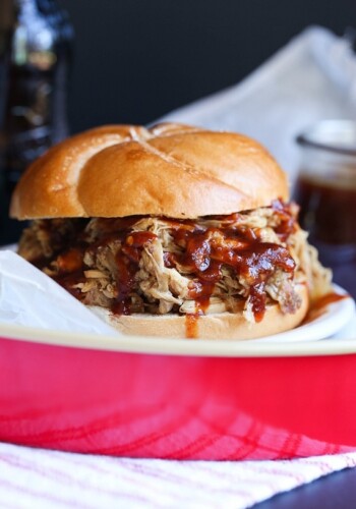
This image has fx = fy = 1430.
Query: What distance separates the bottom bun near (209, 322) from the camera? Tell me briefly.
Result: Approximately 21.8 inches.
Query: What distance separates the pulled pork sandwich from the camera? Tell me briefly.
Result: Approximately 22.0 inches.
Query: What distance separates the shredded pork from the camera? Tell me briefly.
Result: Approximately 21.8 inches.
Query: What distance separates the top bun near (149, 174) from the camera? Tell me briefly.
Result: Approximately 22.1 inches.
